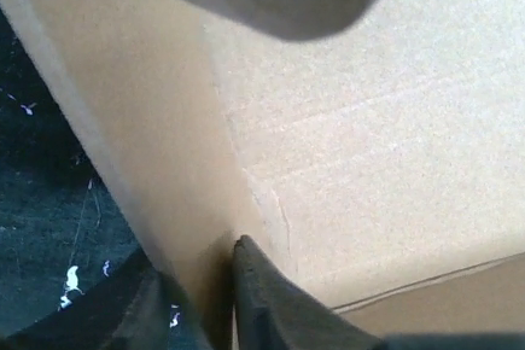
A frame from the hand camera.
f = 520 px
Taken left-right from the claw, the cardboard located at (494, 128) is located 10 cm right.
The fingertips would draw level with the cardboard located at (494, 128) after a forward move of 5 cm.
